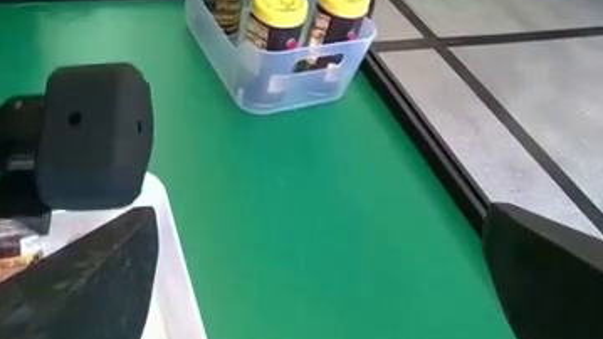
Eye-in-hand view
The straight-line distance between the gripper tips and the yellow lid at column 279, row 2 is 390 millimeters.
